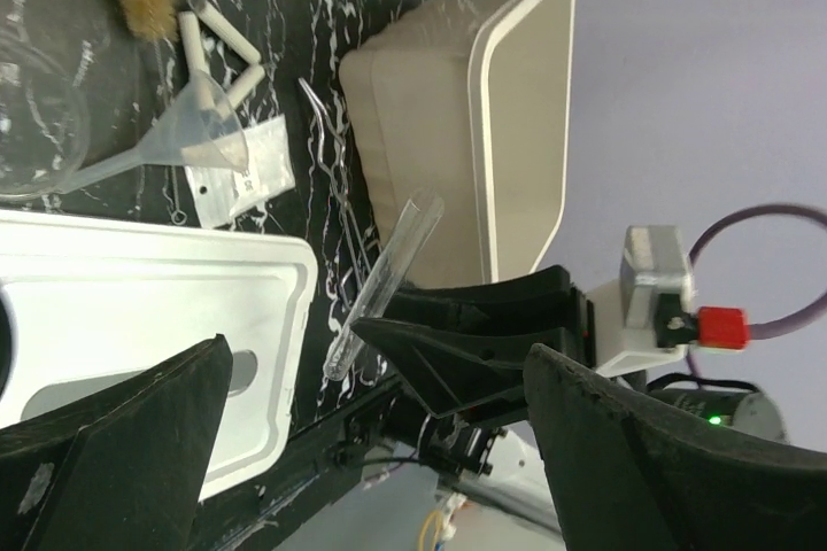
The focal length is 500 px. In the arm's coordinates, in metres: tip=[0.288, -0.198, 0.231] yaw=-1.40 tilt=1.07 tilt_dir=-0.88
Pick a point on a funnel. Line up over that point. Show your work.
Funnel: at (194, 138)
Where the gripper would land: (36, 225)
Gap right in the image ≈ 0.099 m
Gap up in the image ≈ 0.031 m
Image right, in the arm's axes = (cos(yaw), sin(yaw)) = (cos(-1.40), sin(-1.40)) = (0.170, -0.985)
Image up, in the arm's axes = (-sin(yaw), cos(yaw)) = (0.985, 0.170)
Move = gap right * image right + gap up * image up = 0.099 * (0.170, -0.985) + 0.031 * (0.985, 0.170) = (0.047, -0.092) m
New position = tip + move = (0.288, -0.198) + (0.047, -0.092) = (0.335, -0.290) m
Length of the move = sqrt(0.047^2 + (-0.092)^2) = 0.103 m
Lined up to begin with (within 0.02 m)? 0.103 >= 0.02, so no
